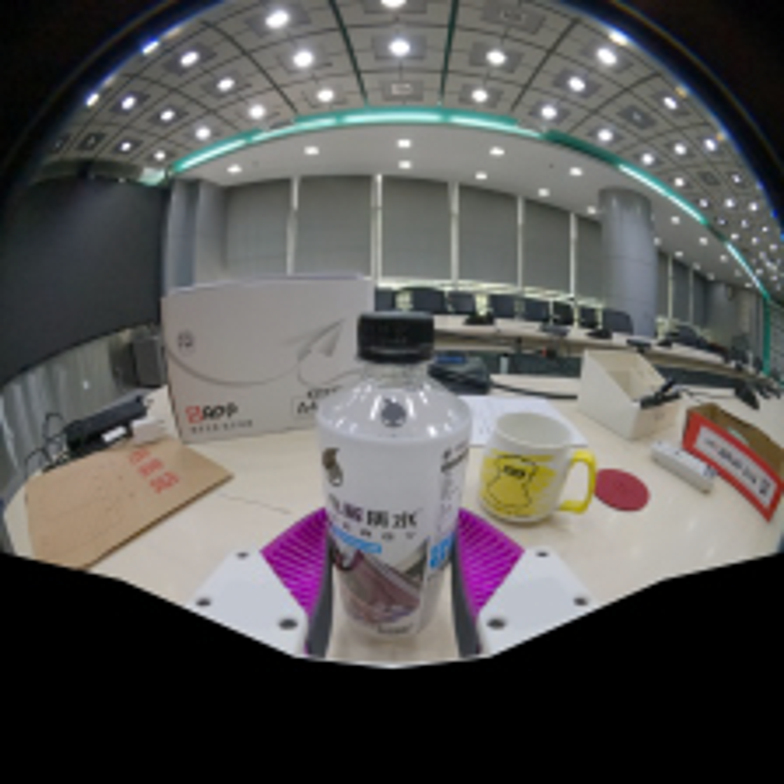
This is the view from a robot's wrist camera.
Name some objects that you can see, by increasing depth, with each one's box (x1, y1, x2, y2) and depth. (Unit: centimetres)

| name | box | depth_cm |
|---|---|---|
| yellow and white mug | [480, 413, 595, 522] | 23.1 |
| red round coaster | [595, 469, 651, 511] | 28.1 |
| white cardboard box | [161, 276, 374, 441] | 37.3 |
| white open box | [578, 350, 679, 441] | 42.4 |
| white paper sheet | [462, 396, 588, 444] | 54.0 |
| black office chair | [602, 308, 634, 336] | 292.3 |
| black office chair | [406, 287, 448, 315] | 430.3 |
| black office chair | [448, 290, 476, 315] | 485.3 |
| black office chair | [490, 294, 518, 318] | 487.5 |
| black office chair | [522, 298, 550, 322] | 499.8 |
| black office chair | [553, 301, 574, 326] | 510.6 |
| black office chair | [578, 304, 598, 329] | 517.2 |

